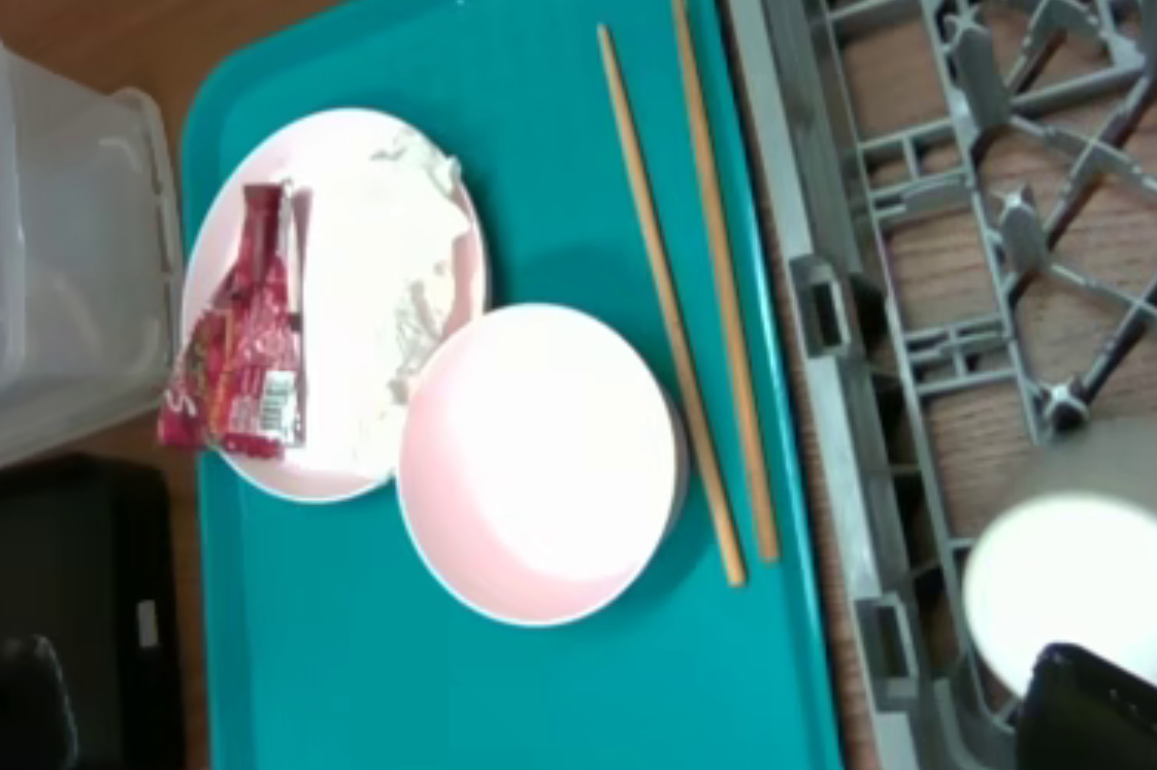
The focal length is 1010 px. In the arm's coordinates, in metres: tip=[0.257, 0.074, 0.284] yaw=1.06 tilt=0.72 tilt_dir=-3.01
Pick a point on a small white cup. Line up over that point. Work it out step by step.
Small white cup: at (1127, 564)
Spot straight below the gripper: (889, 543)
Error right in the picture ≈ 0.056 m
Error up in the picture ≈ -0.001 m
Picture right, in the arm's axes = (cos(yaw), sin(yaw)) = (cos(1.06), sin(1.06)) = (0.489, 0.872)
Picture up, in the arm's axes = (-sin(yaw), cos(yaw)) = (-0.872, 0.489)
Move = error right × picture right + error up × picture up = 0.056 × (0.489, 0.872) + (-0.001) × (-0.872, 0.489) = (0.028, 0.048) m
Goal = tip + move = (0.257, 0.074) + (0.028, 0.048) = (0.285, 0.122) m
Length of the move = √(0.028² + 0.048²) = 0.056 m
Lined up before the move (within 0.02 m)? 0.056 ≥ 0.02, so no
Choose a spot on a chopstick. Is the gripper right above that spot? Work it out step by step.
Chopstick: at (620, 100)
Spot straight below the gripper: (889, 543)
Error right in the picture ≈ -0.116 m
Error up in the picture ≈ 0.171 m
Picture right, in the arm's axes = (cos(yaw), sin(yaw)) = (cos(1.06), sin(1.06)) = (0.489, 0.872)
Picture up, in the arm's axes = (-sin(yaw), cos(yaw)) = (-0.872, 0.489)
Move = error right × picture right + error up × picture up = -0.116 × (0.489, 0.872) + 0.171 × (-0.872, 0.489) = (-0.206, -0.018) m
Goal = tip + move = (0.257, 0.074) + (-0.206, -0.018) = (0.051, 0.056) m
Length of the move = √((-0.206)² + (-0.018)²) = 0.207 m
Lined up (within 0.02 m)? 0.207 ≥ 0.02, so no
